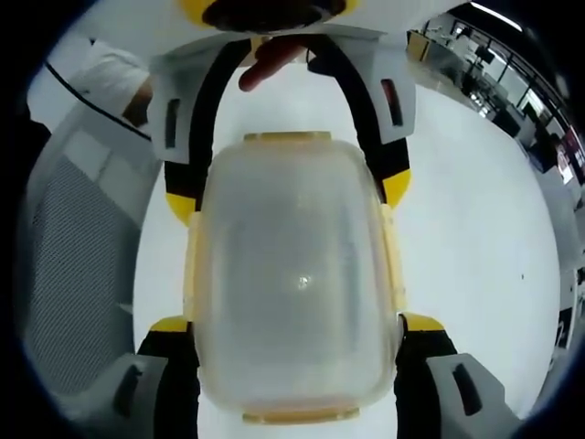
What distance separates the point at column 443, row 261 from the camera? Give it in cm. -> 16.9 centimetres.
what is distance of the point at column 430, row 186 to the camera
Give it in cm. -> 20.5 centimetres.
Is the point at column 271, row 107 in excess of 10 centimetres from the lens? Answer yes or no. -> Yes.
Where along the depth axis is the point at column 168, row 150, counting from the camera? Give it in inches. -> 3.2 inches.
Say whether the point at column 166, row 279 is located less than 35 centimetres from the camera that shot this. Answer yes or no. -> Yes.
